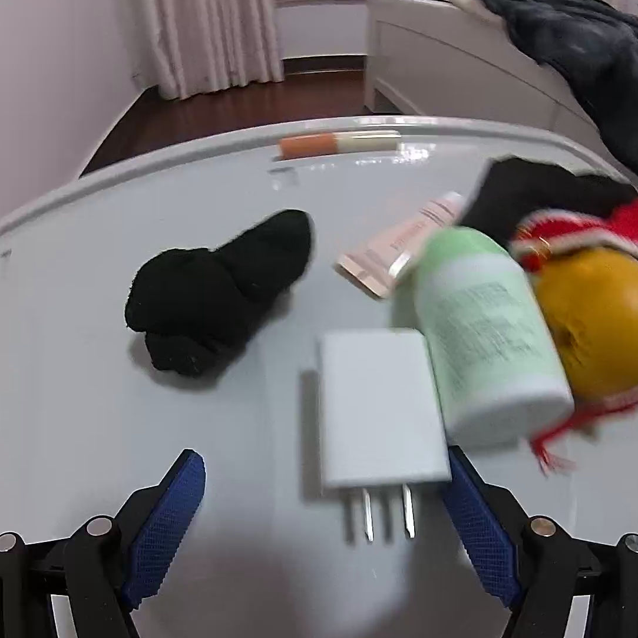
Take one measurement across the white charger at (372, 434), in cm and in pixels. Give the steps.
Real size ≈ 3.7 cm
Opposite edges: (320, 438), (443, 431)
Apparent size = √((443 − 320)² + (438 − 431)²) = 123 px
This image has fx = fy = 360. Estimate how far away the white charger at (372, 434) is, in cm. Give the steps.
Depth = focal length × real size ÷ apparent size = 360 × 3.7 ÷ 123 = 10.8 cm
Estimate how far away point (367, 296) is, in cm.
15.6
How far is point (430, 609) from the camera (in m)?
0.09
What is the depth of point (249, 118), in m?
1.12
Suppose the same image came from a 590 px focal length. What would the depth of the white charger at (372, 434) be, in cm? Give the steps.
Depth = focal length × real size ÷ apparent size = 590 × 3.7 ÷ 123 = 17.7 cm
